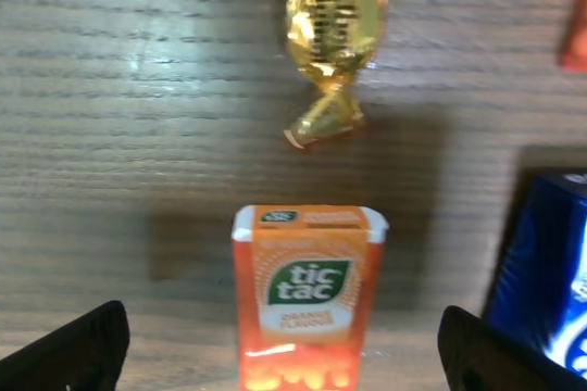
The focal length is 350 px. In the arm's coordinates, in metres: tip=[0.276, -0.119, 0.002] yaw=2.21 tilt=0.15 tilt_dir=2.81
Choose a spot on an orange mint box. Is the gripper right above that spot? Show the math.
Orange mint box: pixel (309, 293)
Where the gripper would land: (276, 323)
Gap right in the image: about 0.008 m
Gap up in the image: about 0.011 m
Image right, in the arm's axes = (cos(yaw), sin(yaw)) = (cos(2.21), sin(2.21)) = (-0.597, 0.803)
Image up, in the arm's axes = (-sin(yaw), cos(yaw)) = (-0.803, -0.597)
Move = gap right * image right + gap up * image up = 0.008 * (-0.597, 0.803) + 0.011 * (-0.803, -0.597) = (-0.014, 0.000) m
New position = tip + move = (0.276, -0.119) + (-0.014, 0.000) = (0.262, -0.119) m
Length of the move = sqrt((-0.014)^2 + 0.000^2) = 0.014 m
Lined up (within 0.02 m)? 0.014 < 0.02, so yes
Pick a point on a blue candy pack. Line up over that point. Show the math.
Blue candy pack: pixel (576, 282)
Where the gripper would land: (276, 323)
Gap right in the image: about 0.070 m
Gap up in the image: about 0.019 m
Image right, in the arm's axes = (cos(yaw), sin(yaw)) = (cos(2.21), sin(2.21)) = (-0.597, 0.803)
Image up, in the arm's axes = (-sin(yaw), cos(yaw)) = (-0.803, -0.597)
Move = gap right * image right + gap up * image up = 0.070 * (-0.597, 0.803) + 0.019 * (-0.803, -0.597) = (-0.057, 0.045) m
New position = tip + move = (0.276, -0.119) + (-0.057, 0.045) = (0.219, -0.074) m
Length of the move = sqrt((-0.057)^2 + 0.045^2) = 0.073 m
Lined up before the move (within 0.02 m)? 0.073 >= 0.02, so no
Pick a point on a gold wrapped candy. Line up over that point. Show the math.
Gold wrapped candy: pixel (332, 45)
Where the gripper would land: (276, 323)
Gap right in the image: about 0.012 m
Gap up in the image: about 0.071 m
Image right, in the arm's axes = (cos(yaw), sin(yaw)) = (cos(2.21), sin(2.21)) = (-0.597, 0.803)
Image up, in the arm's axes = (-sin(yaw), cos(yaw)) = (-0.803, -0.597)
Move = gap right * image right + gap up * image up = 0.012 * (-0.597, 0.803) + 0.071 * (-0.803, -0.597) = (-0.064, -0.033) m
New position = tip + move = (0.276, -0.119) + (-0.064, -0.033) = (0.212, -0.152) m
Length of the move = sqrt((-0.064)^2 + (-0.033)^2) = 0.072 m
Lined up before the move (within 0.02 m)? 0.072 >= 0.02, so no
